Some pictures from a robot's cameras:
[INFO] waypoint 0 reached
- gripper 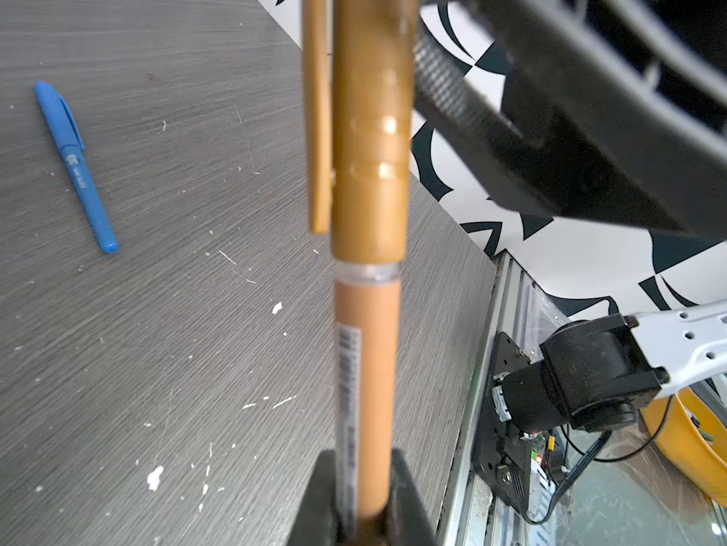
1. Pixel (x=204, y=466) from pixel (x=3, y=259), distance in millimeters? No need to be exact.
about 163 millimetres
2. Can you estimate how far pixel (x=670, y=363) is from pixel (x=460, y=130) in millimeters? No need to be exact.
about 333 millimetres
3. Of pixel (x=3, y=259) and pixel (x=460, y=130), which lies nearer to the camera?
pixel (x=460, y=130)
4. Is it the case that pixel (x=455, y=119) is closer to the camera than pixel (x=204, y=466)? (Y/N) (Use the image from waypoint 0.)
Y
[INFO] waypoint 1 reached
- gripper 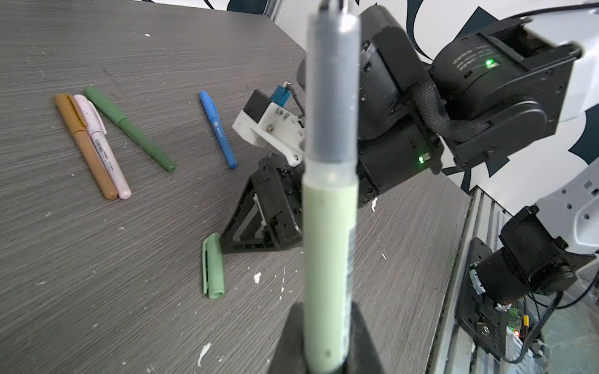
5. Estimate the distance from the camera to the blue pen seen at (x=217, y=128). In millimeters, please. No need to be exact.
about 398 millimetres
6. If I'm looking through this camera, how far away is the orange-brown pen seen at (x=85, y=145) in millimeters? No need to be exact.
about 300 millimetres
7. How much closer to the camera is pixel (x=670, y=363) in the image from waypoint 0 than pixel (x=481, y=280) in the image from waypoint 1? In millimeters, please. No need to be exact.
125 millimetres
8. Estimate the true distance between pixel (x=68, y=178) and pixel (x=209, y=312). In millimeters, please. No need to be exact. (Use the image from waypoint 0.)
about 131 millimetres
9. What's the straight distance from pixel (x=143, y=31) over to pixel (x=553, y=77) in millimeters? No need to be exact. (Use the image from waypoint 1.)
about 563 millimetres
